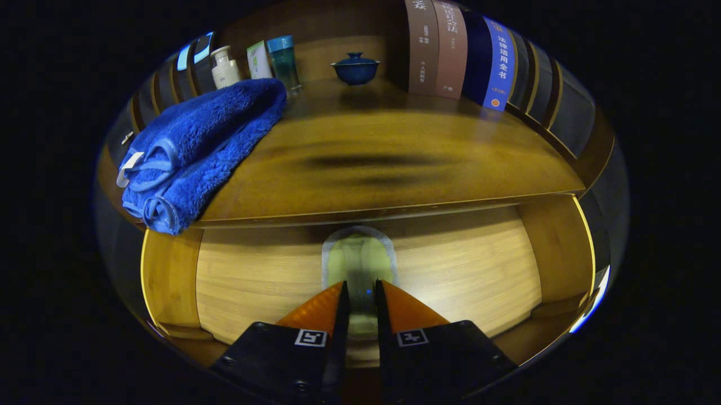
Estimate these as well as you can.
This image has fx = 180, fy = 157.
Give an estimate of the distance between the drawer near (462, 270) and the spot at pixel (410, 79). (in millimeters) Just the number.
263
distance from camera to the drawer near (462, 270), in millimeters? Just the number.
171
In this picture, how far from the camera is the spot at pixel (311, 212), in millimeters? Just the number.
90
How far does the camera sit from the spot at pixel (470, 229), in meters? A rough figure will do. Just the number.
0.20
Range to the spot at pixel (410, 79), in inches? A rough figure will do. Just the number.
7
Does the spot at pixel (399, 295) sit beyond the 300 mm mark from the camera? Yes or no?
No
